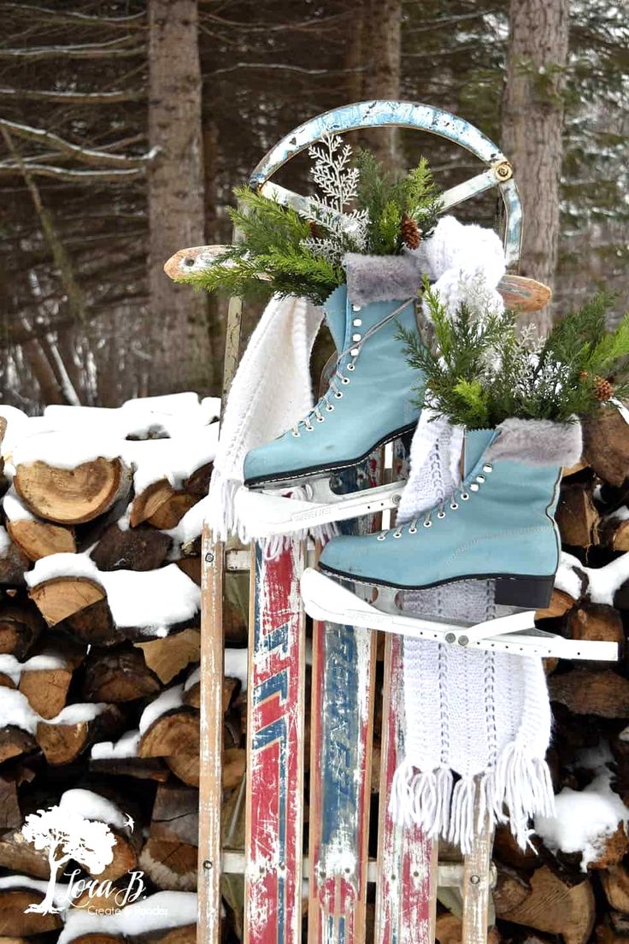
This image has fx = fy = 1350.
Tell me the distance from the viewpoint to the white knit scarf located at x=456, y=682. Answer in a sentence.
Looking through the camera, the white knit scarf located at x=456, y=682 is about 142 centimeters away.
Tell me the distance from the viewpoint to the gray fur cuff on skate located at x=537, y=442. Answer in a sentence.
Looking through the camera, the gray fur cuff on skate located at x=537, y=442 is about 129 centimeters away.
Tell me the distance from the viewpoint to the spot at pixel x=121, y=604. Answer in a sentence.
Looking through the camera, the spot at pixel x=121, y=604 is about 171 centimeters away.
Tell me the distance from the viewpoint to the scarf fringe located at x=473, y=797. Answer in a sentence.
Looking through the camera, the scarf fringe located at x=473, y=797 is about 142 centimeters away.
Tell me the distance from the viewpoint to the spot at pixel x=507, y=577. Answer in a sentence.
Looking through the camera, the spot at pixel x=507, y=577 is about 131 centimeters away.
Tell me the distance from the viewpoint to the spot at pixel x=261, y=283. Answer in a sentence.
Looking through the camera, the spot at pixel x=261, y=283 is about 141 centimeters away.
